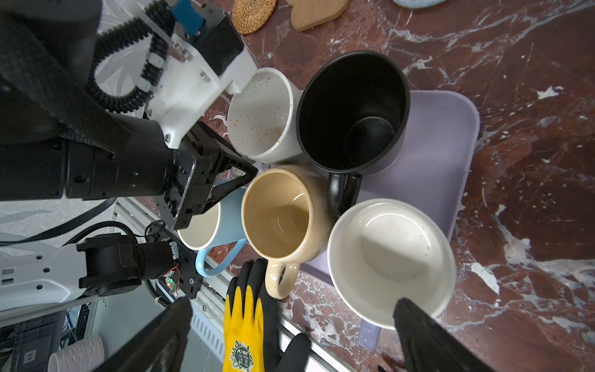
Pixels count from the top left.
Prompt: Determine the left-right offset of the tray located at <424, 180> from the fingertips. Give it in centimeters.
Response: Right by 14.4cm

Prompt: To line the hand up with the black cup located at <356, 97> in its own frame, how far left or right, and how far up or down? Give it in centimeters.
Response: Right by 7.2cm; up by 6.8cm

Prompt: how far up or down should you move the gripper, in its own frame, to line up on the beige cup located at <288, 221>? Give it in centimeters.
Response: Down by 7.0cm

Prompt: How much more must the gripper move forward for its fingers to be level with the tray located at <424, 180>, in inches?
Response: 5.3in

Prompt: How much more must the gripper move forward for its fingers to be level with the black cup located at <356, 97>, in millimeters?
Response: 169mm

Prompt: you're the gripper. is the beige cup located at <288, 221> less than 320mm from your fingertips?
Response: Yes

